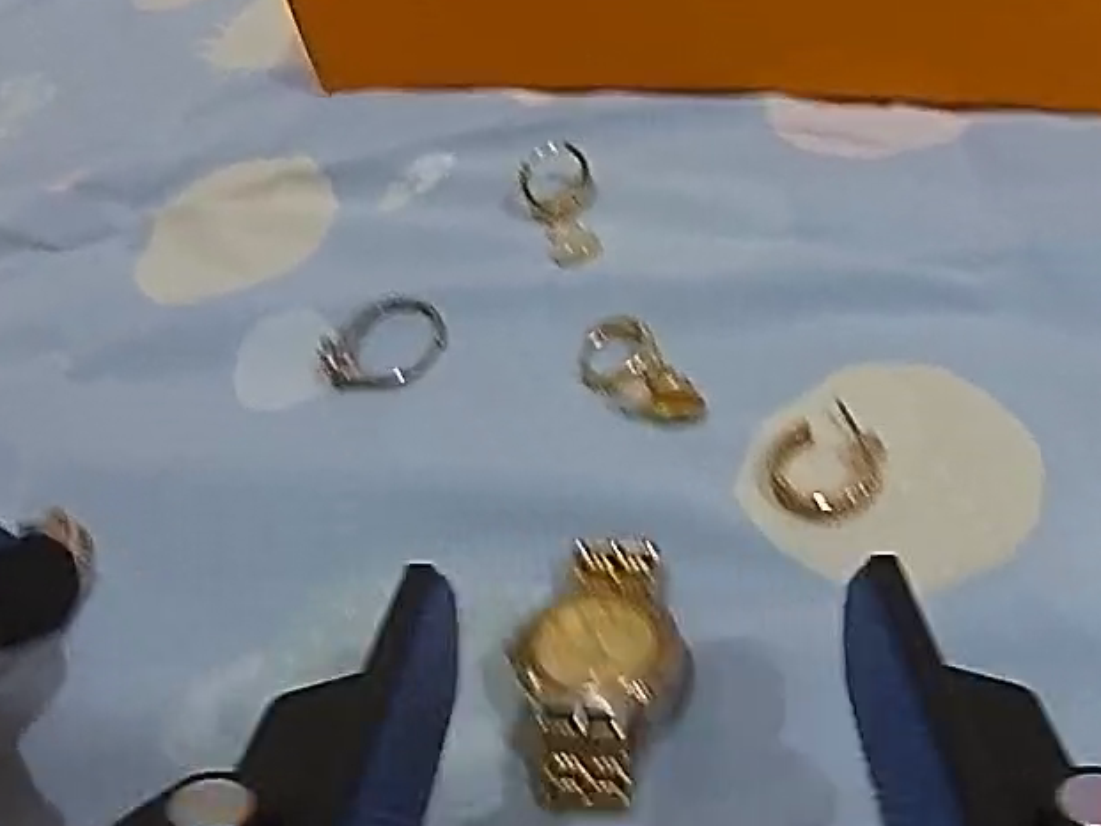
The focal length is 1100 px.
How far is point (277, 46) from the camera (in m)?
0.31
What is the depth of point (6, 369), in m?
0.23
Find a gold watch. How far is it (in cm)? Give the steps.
Pixel: (594, 672)
Edges: (518, 687), (687, 665)
Size in the image = √((687 - 518)² + (687 - 665)²) = 170 px
True size ≈ 2.3 cm
Distance = focal length · true size / size in the image = 1100 · 2.3 / 170 = 14.9 cm
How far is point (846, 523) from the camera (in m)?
0.17
